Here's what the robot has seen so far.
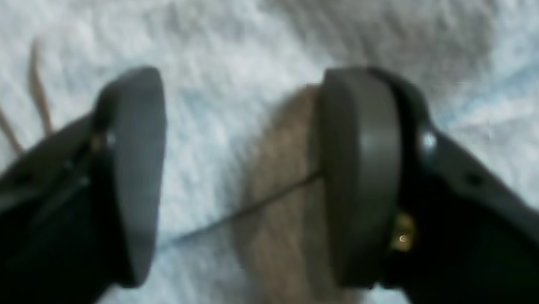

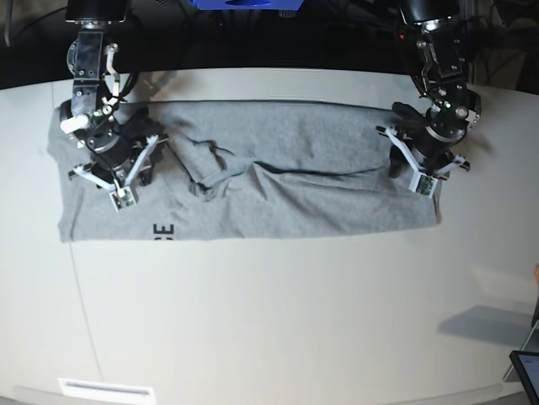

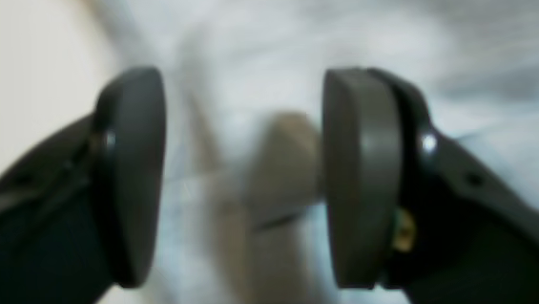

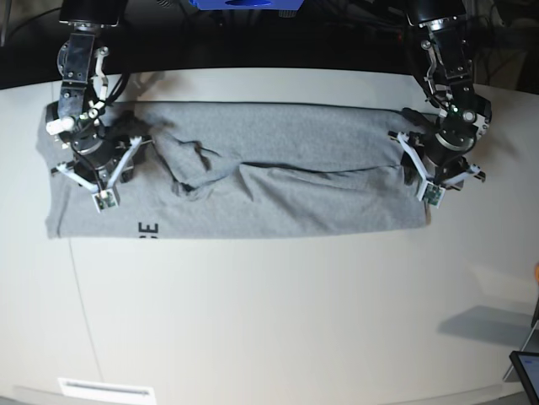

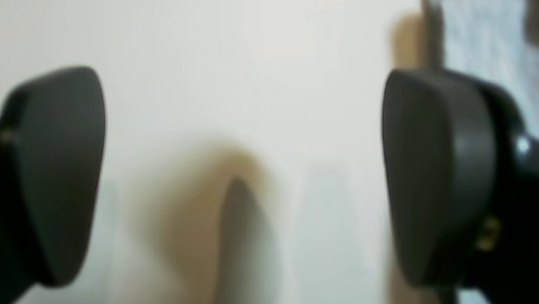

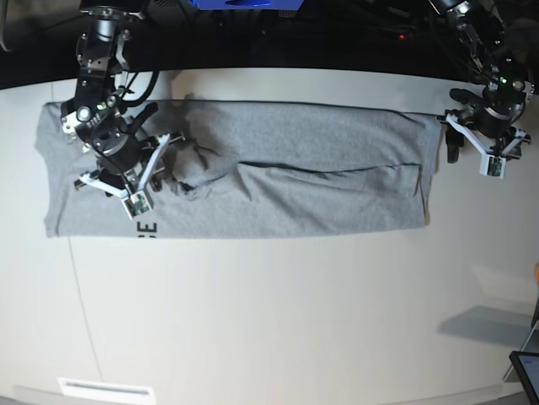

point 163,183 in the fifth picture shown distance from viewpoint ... 174mm.
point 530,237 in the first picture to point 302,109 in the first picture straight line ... 64mm.
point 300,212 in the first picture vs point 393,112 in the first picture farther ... Point 300,212 in the first picture.
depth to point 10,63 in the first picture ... 125mm.
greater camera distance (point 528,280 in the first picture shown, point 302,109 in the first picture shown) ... Point 302,109 in the first picture shown.
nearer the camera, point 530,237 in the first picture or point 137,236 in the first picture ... Point 530,237 in the first picture.
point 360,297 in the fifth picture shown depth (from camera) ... 153mm.
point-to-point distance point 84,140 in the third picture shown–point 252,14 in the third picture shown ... 69mm.
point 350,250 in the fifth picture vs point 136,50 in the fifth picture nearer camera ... Point 350,250 in the fifth picture.
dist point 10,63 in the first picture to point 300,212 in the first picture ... 80mm.
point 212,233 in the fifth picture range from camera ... 168mm.
